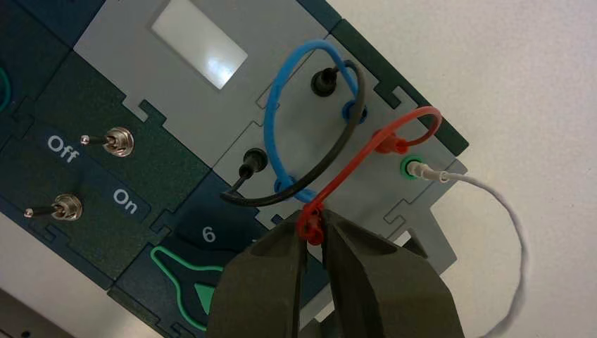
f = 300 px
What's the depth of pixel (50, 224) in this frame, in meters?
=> 0.184
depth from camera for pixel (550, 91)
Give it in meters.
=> 0.246
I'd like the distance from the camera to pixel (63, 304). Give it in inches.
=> 11.6
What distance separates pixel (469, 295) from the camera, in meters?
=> 0.285
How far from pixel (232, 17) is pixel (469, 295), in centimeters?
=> 31.2
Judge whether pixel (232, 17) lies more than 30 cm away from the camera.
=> no
